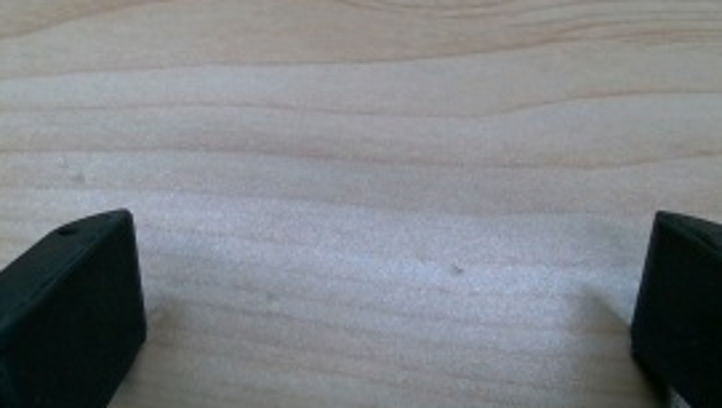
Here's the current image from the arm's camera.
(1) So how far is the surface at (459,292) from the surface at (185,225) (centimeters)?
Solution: It comes to 5.2 centimeters.
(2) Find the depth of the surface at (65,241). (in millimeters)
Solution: 76 millimeters or so.
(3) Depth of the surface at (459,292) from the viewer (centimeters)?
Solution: The surface at (459,292) sits about 10.3 centimeters away.
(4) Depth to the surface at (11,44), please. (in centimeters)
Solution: Looks like 12.7 centimeters.
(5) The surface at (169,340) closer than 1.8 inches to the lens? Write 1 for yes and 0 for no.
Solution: 0
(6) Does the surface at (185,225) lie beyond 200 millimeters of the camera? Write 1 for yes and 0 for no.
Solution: 0
